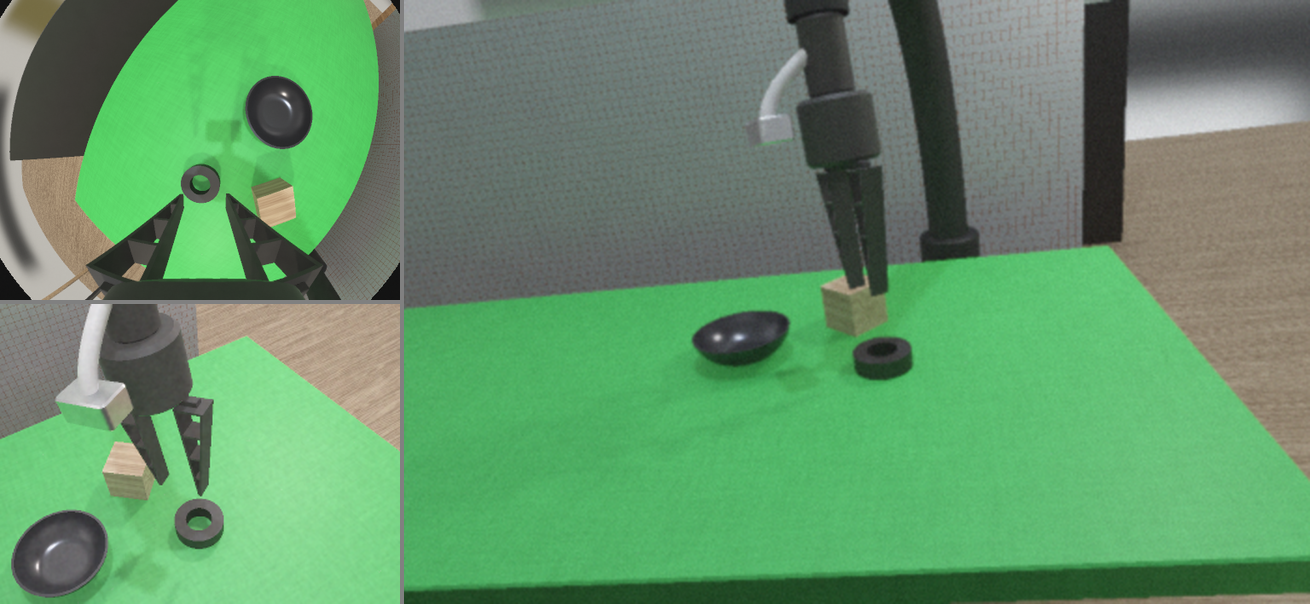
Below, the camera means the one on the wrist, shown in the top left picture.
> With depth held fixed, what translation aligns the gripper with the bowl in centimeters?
12.1 cm right, 11.4 cm up
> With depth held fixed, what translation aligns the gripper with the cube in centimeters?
9.3 cm right, 1.3 cm down
